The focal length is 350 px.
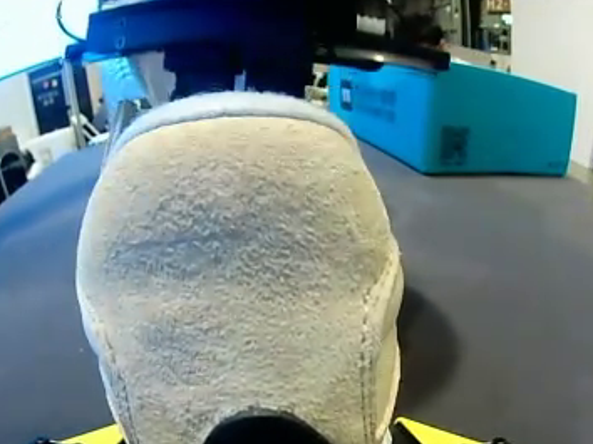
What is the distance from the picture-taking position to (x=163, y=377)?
0.061 m

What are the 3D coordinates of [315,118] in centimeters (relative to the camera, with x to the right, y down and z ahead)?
(0.4, -2.1, 7.0)

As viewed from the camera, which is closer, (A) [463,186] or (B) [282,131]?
(B) [282,131]

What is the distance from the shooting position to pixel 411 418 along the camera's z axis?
0.122m

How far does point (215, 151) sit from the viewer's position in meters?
0.063

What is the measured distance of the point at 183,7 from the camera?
0.096 m

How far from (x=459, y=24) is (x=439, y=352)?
742.2 cm

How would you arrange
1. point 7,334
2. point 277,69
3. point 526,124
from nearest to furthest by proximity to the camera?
point 277,69 < point 7,334 < point 526,124

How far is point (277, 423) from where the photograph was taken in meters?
0.059

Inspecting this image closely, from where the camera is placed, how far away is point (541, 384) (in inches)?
5.07

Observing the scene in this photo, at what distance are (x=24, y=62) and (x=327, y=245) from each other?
2037mm

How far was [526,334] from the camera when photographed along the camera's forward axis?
0.161 m

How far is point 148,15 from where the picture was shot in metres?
0.095

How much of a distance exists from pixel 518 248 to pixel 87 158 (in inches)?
30.63

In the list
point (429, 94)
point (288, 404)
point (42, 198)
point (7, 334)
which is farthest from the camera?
point (42, 198)

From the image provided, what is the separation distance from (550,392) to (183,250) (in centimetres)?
17.3

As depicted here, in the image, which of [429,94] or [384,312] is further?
[429,94]

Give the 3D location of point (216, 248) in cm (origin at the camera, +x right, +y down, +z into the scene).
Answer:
(-1.4, 0.5, 6.3)

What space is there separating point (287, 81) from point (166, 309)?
9.1 cm

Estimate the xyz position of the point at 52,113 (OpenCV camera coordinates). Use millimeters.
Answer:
(-3215, -1684, 3833)

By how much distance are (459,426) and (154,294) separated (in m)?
0.129

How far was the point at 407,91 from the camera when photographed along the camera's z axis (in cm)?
40.5

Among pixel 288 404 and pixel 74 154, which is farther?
pixel 74 154
